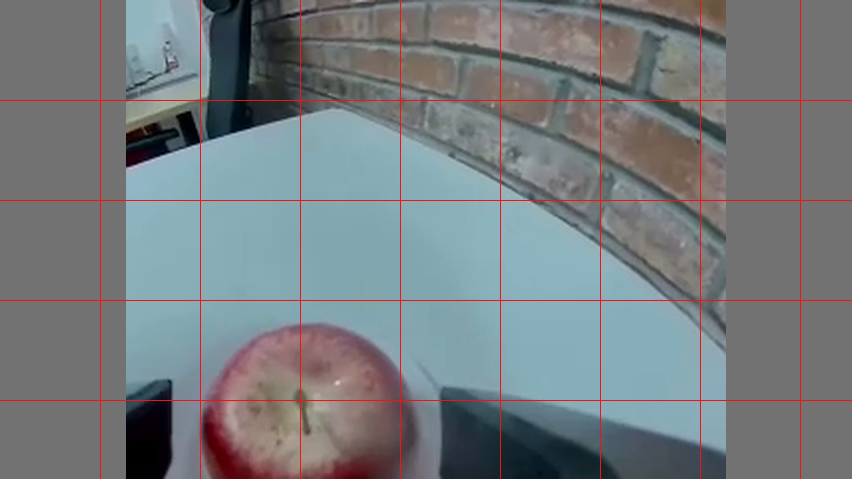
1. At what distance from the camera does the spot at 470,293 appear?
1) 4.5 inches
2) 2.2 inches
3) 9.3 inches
3) 9.3 inches
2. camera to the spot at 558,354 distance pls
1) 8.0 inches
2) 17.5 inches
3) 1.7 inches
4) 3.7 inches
1) 8.0 inches
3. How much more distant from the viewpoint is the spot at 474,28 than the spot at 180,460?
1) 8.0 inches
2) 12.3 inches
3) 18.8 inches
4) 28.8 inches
1) 8.0 inches
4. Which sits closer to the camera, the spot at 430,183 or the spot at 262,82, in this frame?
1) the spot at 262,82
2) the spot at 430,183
2) the spot at 430,183
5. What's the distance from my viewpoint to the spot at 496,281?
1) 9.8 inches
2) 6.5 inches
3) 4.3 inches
1) 9.8 inches
